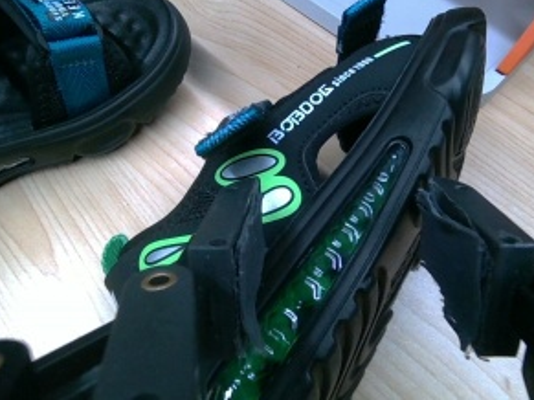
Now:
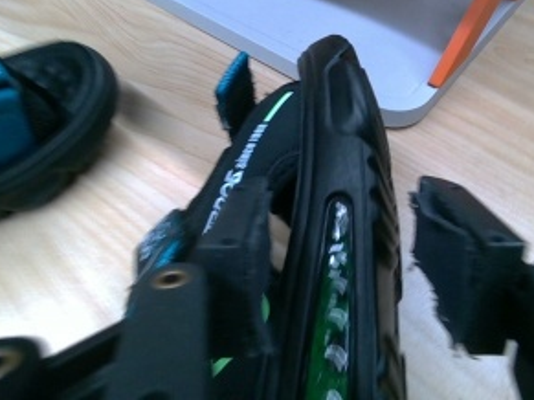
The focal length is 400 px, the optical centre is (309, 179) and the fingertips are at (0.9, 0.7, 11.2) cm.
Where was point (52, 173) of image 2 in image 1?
[122, 123]
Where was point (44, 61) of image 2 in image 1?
[119, 8]
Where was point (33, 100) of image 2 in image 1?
[114, 48]
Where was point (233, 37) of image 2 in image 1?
[300, 0]
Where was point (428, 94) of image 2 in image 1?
[496, 80]
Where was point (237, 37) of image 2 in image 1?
[304, 1]
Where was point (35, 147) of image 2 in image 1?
[110, 96]
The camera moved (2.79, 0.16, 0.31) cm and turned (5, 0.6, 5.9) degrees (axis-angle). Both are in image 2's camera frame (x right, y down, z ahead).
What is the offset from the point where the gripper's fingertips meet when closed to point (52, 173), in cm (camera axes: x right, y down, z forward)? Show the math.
In image 1: (122, 123)
Lens distortion: small
With the camera's turn undone = (122, 123) rotated by (-5, -0.6, -5.9) degrees = (115, 178)
Disparity in x = 115 - 52 = 63 px
Pixels from centre = 115 - 309 = -194 px
Depth = (focal length · move right - pixels from centre · move ahead) / disparity = (400 · 2.79 - (-194) · 0.31) / 63 = (1116 - (-60.14)) / 63 = 1176.14 / 63 = 18.7 cm
Right of the camera = (x - centre x) · depth / focal length = (52 - 309) · 18.7 / 400 = -12.0 cm
Down from the camera = (y - centre y) · depth / focal length = (173 - 179) · 18.7 / 400 = -0.3 cm
From the fingertips = (right, down, depth) - fingertips = (-12.0, -0.3, 18.7) - (0.9, 0.7, 11.2) = (-12.9, -1.0, 7.5) cm
If I closed now, would that point be between the fingertips? no
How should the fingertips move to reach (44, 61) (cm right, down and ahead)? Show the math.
In image 1: (119, 8)
Lens distortion: small
With the camera's turn undone = (119, 8) rotated by (-5, -0.6, -5.9) degrees = (105, 67)
Disparity in x = 105 - 44 = 61 px
Pixels from centre = 105 - 309 = -204 px
Depth = (focal length · move right - pixels from centre · move ahead) / disparity = (400 · 2.79 - (-204) · 0.31) / 61 = (1116 - (-63.24)) / 61 = 1179.24 / 61 = 19.3 cm
Right of the camera ≈ -12.9 cm
Down from the camera ≈ -5.8 cm
From the fingertips = (right, down, depth) - fingertips = (-12.9, -5.8, 19.3) - (0.9, 0.7, 11.2) = (-13.8, -6.5, 8.1) cm
If I closed now, would that point be between the fingertips? no
